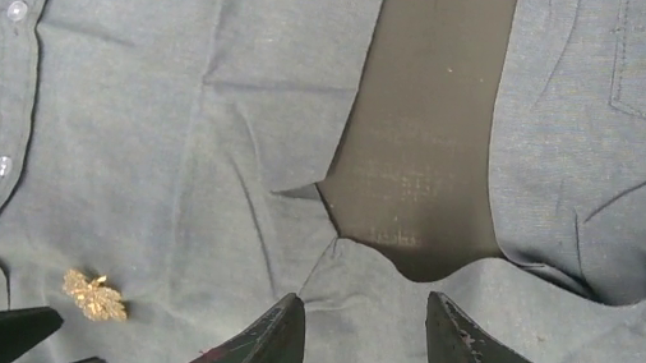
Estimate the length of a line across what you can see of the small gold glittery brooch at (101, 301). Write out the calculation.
Physical span ≈ 4.1 cm
Edges: (72, 269), (117, 320)
Span in pixels = √((117 - 72)² + (320 - 269)²) = 68 px
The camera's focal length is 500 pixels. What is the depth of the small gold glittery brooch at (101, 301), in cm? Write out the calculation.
Distance = focal length · physical span / span in pixels = 500 · 4.1 / 68 = 30.1 cm
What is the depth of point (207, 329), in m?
0.272
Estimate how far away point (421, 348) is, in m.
0.224
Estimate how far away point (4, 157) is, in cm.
29.4
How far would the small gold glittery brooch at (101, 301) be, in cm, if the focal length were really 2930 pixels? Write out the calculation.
Distance = focal length · physical span / span in pixels = 2930 · 4.1 / 68 = 176.7 cm
